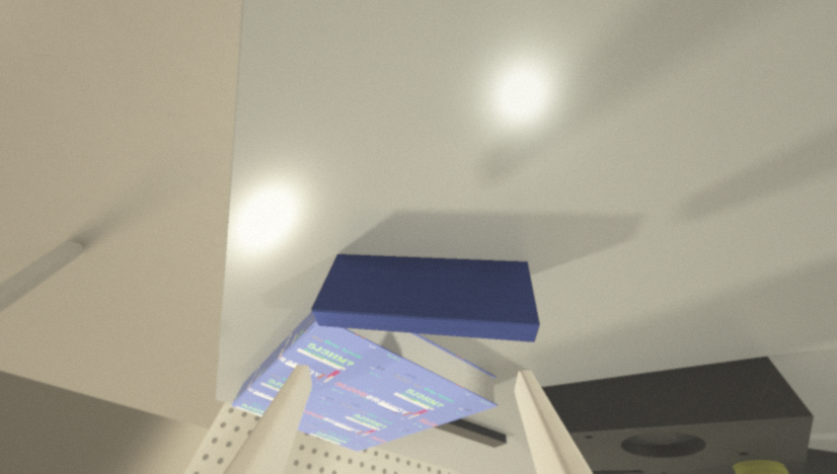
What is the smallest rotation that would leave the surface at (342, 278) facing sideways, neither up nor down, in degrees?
0
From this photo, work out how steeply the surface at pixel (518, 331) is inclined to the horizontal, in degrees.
0
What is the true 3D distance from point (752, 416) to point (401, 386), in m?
0.219
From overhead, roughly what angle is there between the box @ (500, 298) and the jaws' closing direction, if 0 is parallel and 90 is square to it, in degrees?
5
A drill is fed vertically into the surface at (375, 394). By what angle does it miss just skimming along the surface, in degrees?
90
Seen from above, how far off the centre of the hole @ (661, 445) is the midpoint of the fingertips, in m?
0.211
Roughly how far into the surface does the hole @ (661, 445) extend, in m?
0.008
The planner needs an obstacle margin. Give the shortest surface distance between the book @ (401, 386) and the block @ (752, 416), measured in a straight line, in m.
0.038
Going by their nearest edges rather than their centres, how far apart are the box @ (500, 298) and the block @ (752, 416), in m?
0.132
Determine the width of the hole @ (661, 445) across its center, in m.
0.051
